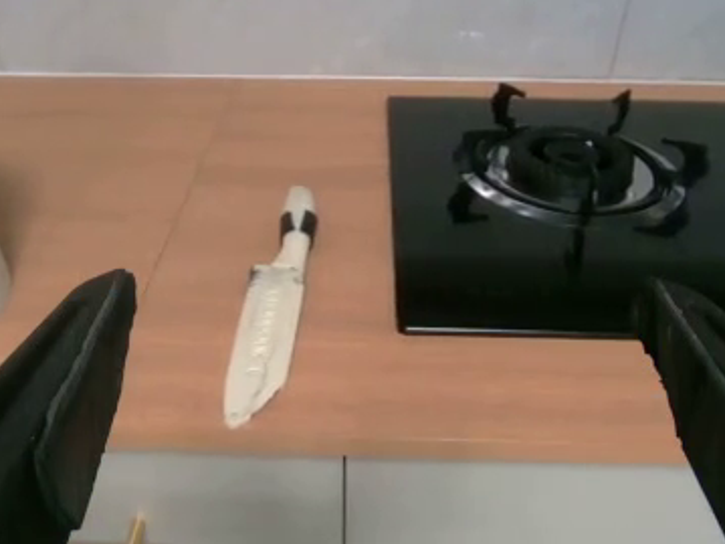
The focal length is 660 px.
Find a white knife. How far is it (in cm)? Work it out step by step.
Location: (273, 296)
Edges: (245, 302), (298, 314)
Size in the image = sqrt((298 - 245)**2 + (314 - 302)**2) = 54 px
Real size ~ 4.0 cm
Depth = focal length * real size / size in the image = 660 * 4.0 / 54 = 48.9 cm
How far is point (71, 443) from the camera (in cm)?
9.2
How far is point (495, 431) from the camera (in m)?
0.410
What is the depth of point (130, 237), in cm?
55.7
